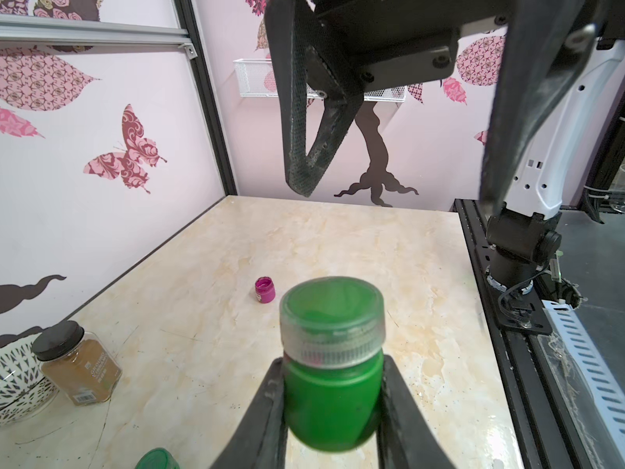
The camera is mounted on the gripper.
Do you think the surface at 402,66 or the surface at 504,451 is closer to the camera? Answer: The surface at 402,66
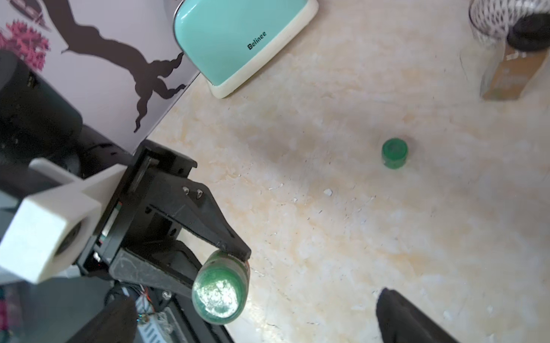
Do you think the surface at 356,3 or the surface at 488,331 is closer to the camera? Answer: The surface at 488,331
